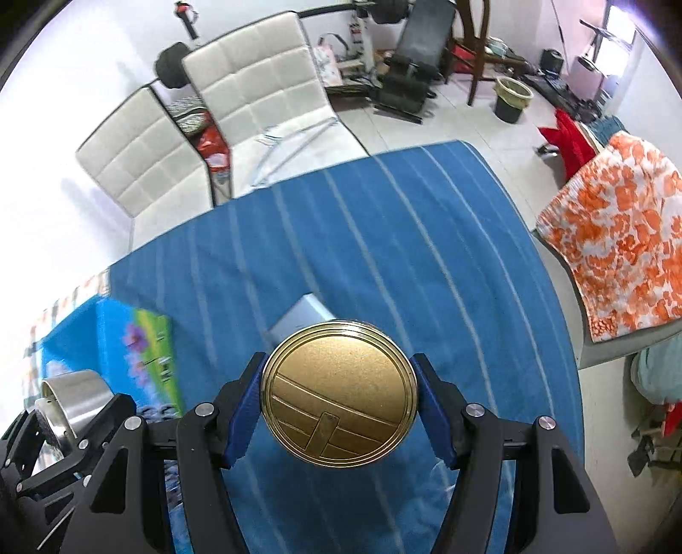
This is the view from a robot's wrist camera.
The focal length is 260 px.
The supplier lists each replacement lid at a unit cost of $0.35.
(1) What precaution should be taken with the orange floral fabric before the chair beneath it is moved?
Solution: The fabric should be lifted off or secured first so that it does not slip to the floor.
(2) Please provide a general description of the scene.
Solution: The photograph shows an indoor room with a large table covered by a blue striped cloth, viewed from above. Two pale padded chairs stand on the far side, and exercise equipment is visible in the background. Black mechanical grippers and metallic objects occupy the foreground.
(3) depth of the spot at x=292, y=272
Solution: 10.9in.
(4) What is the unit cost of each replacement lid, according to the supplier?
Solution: Each replacement lid costs $0.35.
(5) Looking at this photo, what's the depth of the spot at x=359, y=343?
Solution: 3.7in.
(6) is the camera less than 6in away from the gold tin at x=339, y=392
Solution: Yep.
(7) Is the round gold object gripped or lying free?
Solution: The round gold object is gripped between the two fingers of the gripper.
(8) Straight-line distance, the spot at x=359, y=343 to the spot at x=328, y=331?
Solution: 0.5in.
